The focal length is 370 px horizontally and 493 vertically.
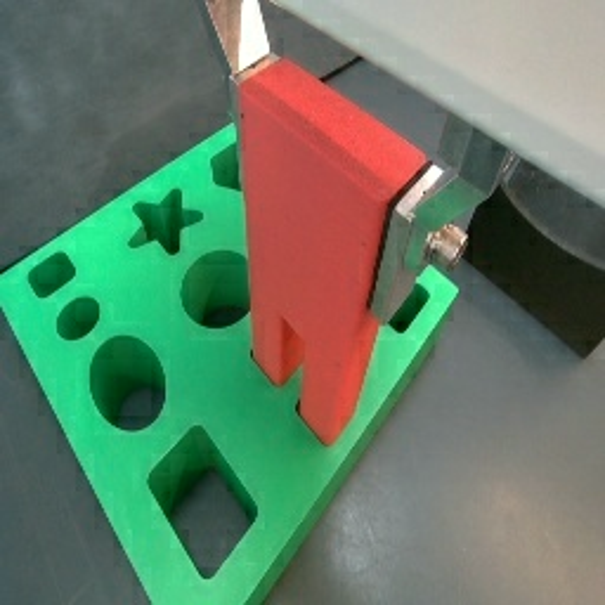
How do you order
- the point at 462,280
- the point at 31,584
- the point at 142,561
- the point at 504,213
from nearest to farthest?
the point at 142,561 → the point at 31,584 → the point at 504,213 → the point at 462,280

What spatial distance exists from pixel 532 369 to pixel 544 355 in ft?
0.057

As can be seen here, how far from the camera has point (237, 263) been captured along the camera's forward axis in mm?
275

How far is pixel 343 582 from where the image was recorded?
216 mm

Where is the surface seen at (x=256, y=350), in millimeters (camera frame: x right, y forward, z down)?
(-23, 216, 20)

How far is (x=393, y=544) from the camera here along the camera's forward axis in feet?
0.743

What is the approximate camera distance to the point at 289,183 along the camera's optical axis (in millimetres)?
128

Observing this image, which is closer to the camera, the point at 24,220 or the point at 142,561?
the point at 142,561

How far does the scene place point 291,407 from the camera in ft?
0.703

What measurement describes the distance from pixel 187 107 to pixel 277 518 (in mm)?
316

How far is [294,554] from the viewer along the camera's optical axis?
216 millimetres

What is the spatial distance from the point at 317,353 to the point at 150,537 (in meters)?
0.107

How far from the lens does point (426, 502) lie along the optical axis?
23.9 centimetres

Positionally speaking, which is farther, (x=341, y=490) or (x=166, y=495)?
(x=341, y=490)

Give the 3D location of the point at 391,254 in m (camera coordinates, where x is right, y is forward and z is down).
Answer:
(0.029, 0.113, -0.012)

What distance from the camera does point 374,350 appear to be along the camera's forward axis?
0.234 metres

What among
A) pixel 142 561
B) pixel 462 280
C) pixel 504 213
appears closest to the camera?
pixel 142 561

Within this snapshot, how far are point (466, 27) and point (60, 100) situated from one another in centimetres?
35.7

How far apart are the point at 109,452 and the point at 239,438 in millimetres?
69

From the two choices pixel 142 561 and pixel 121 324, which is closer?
pixel 142 561

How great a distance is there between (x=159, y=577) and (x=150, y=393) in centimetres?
11.5

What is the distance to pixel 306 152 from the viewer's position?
0.116 metres

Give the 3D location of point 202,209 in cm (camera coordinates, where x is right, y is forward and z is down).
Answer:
(-7.3, 28.8, -5.6)
